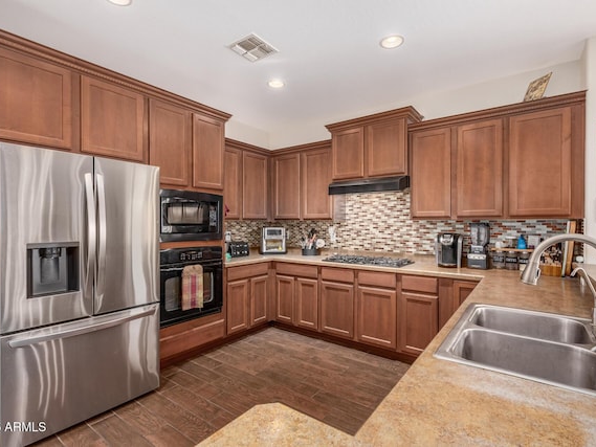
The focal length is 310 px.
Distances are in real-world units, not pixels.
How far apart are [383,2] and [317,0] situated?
416 millimetres

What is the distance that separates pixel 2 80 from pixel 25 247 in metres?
1.05

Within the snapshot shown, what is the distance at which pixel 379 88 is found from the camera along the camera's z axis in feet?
10.6

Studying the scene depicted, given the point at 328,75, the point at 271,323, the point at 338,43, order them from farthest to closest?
the point at 271,323 → the point at 328,75 → the point at 338,43

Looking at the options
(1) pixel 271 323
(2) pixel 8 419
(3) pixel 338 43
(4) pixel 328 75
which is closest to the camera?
(2) pixel 8 419

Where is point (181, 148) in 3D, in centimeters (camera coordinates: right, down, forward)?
(-107, -69, 291)

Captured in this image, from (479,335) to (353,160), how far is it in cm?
248

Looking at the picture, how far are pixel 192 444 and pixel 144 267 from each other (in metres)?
1.22

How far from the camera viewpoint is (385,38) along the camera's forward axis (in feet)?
7.61

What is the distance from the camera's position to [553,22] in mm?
2115

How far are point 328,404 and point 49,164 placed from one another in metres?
2.42

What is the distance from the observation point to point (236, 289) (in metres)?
3.40

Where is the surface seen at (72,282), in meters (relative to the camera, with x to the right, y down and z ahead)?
(-1.44, 0.38, 2.05)

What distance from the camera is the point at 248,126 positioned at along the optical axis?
4.56 metres

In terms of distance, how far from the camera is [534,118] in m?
2.53

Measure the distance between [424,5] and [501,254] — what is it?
7.04 ft

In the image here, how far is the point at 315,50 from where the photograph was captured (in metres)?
2.52

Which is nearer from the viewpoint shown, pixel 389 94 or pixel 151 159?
pixel 151 159

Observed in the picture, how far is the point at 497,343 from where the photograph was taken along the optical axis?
126 cm

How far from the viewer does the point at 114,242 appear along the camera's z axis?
220 cm

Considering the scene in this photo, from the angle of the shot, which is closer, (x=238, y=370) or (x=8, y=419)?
(x=8, y=419)

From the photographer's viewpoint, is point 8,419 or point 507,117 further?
point 507,117

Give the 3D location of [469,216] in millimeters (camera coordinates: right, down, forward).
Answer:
(1586, -67, 2835)
